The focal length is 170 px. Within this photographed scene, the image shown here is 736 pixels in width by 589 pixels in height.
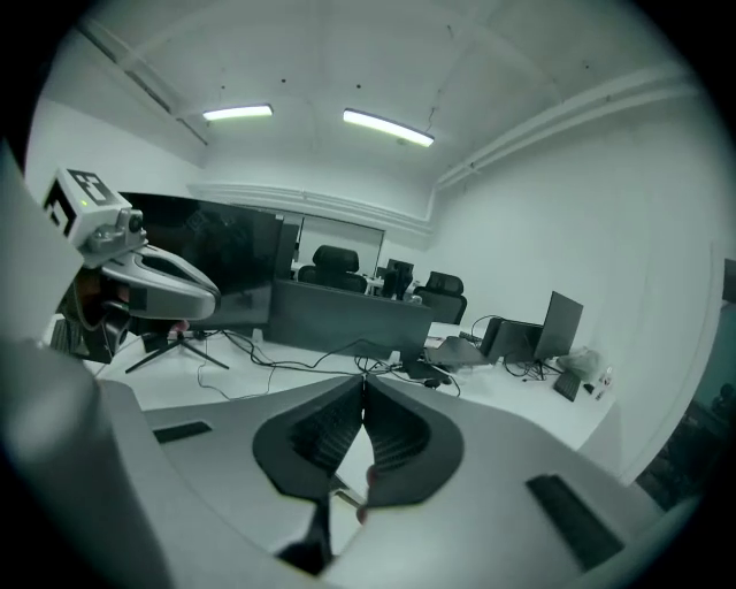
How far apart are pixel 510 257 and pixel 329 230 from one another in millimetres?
3316

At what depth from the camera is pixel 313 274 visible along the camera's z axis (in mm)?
1291

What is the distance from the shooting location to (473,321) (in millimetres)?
2196

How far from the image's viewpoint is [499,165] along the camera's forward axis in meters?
1.85

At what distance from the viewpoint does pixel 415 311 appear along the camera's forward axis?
65.6 centimetres

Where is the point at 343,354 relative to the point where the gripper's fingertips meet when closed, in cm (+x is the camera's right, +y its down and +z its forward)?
(-9.8, 20.1, 56.9)

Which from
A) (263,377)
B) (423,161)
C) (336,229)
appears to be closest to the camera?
(263,377)

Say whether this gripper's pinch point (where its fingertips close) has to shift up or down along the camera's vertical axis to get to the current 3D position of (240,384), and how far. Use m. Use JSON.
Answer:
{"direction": "down", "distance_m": 0.207}

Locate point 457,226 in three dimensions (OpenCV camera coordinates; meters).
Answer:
(1.603, -1.210, 2.866)

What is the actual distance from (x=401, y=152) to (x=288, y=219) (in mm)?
2712

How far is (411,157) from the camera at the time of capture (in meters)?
2.77

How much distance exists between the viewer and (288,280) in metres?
0.63

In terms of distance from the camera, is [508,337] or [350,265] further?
[350,265]

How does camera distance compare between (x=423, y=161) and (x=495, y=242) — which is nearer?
(x=495, y=242)

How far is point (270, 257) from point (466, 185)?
3550 millimetres

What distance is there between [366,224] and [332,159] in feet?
5.02

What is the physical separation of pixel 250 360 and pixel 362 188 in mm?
3550

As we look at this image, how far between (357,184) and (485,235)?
2.54 meters

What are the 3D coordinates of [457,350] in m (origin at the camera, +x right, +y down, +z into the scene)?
(0.416, 0.276, 0.751)

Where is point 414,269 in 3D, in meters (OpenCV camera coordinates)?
(1.037, -0.515, 3.889)

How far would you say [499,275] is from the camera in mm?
1856

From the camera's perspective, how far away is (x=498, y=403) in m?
0.51

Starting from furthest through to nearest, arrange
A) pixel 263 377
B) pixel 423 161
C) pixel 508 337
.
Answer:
pixel 423 161 → pixel 508 337 → pixel 263 377

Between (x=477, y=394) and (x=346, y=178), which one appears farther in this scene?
(x=346, y=178)

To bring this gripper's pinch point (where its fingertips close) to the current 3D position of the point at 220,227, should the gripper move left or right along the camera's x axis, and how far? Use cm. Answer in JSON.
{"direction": "left", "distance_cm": 38.2}

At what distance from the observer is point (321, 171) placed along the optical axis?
3.00 m

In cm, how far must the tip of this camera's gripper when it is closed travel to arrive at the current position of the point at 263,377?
50.3
